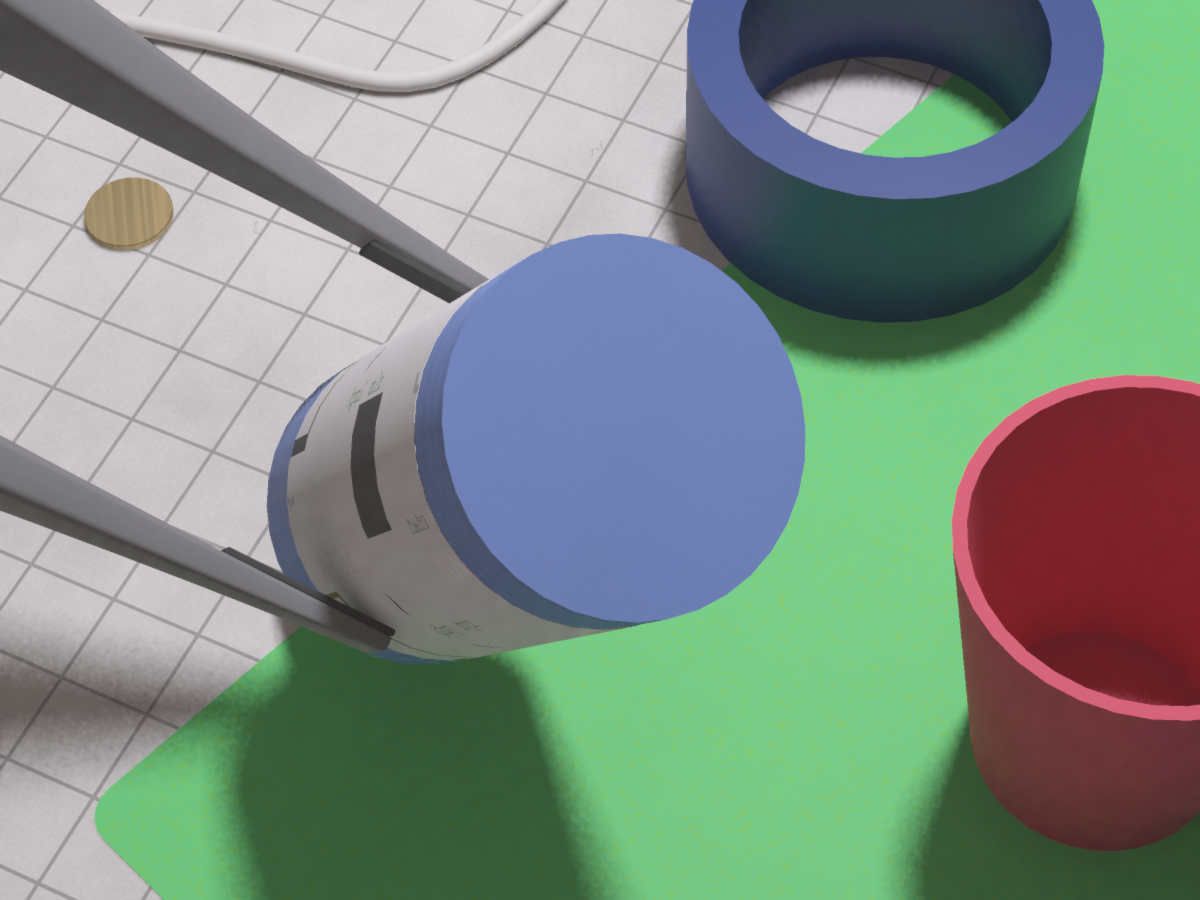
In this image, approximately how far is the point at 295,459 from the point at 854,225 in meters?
0.165

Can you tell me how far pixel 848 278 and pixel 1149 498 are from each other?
0.109m

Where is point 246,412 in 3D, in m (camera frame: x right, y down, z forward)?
(-0.086, -0.009, 0.619)

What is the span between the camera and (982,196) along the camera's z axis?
59.4 cm

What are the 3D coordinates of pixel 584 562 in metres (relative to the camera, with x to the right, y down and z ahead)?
(-0.003, 0.019, 0.419)

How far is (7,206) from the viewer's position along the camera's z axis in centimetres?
65.7

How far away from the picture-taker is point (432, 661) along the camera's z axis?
517mm

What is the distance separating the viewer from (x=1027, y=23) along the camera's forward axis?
635 millimetres

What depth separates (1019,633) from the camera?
566 mm

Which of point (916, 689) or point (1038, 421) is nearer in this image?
point (1038, 421)

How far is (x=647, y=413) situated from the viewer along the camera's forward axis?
0.427m

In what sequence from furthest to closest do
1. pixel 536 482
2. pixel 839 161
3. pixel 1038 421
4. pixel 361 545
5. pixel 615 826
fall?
pixel 839 161 → pixel 615 826 → pixel 1038 421 → pixel 361 545 → pixel 536 482

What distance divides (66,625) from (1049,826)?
22.7cm

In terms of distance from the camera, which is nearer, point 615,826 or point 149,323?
point 615,826

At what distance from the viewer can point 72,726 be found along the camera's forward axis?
1.876 feet

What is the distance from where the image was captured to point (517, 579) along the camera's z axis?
415 millimetres

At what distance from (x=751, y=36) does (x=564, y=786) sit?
20.2 cm
